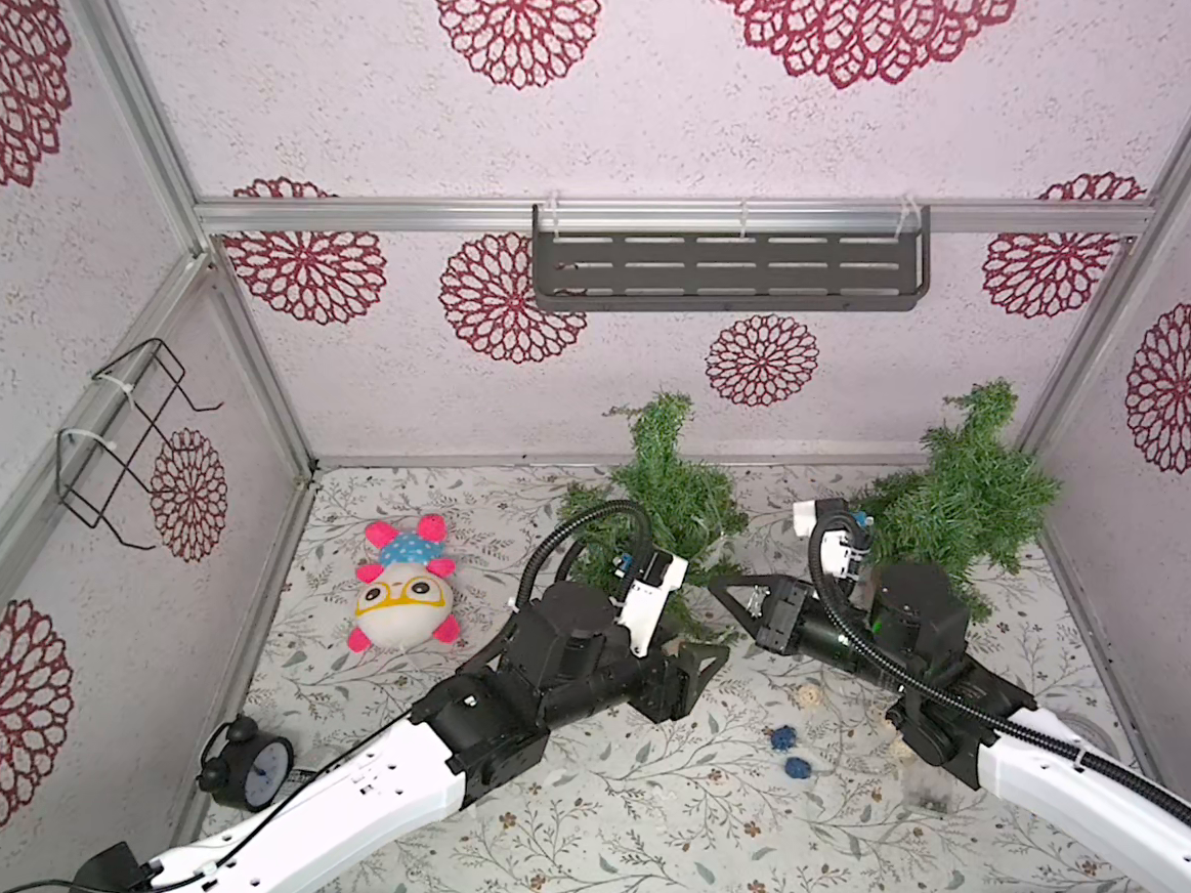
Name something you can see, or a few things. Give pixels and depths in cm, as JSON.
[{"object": "clear plastic battery box", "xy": [926, 790], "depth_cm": 89.2}, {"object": "black alarm clock", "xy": [244, 764], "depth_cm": 83.8}, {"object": "white pink plush toy", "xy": [405, 599], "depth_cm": 97.5}]
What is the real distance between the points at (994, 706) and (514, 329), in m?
0.81
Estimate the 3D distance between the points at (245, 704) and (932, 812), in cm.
84.9
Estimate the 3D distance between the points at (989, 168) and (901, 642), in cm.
65.3
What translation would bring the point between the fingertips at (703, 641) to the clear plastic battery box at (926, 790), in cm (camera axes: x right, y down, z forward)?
27.6, 19.6, 15.9
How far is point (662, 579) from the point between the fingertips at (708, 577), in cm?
9.9
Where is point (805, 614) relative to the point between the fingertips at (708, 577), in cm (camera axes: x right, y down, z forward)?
7.9, 2.9, -6.6
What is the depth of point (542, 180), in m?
0.93
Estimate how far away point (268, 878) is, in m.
0.44
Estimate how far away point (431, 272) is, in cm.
102.3
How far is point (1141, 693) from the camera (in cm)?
102.2
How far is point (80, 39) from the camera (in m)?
0.77
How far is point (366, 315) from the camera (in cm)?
107.6
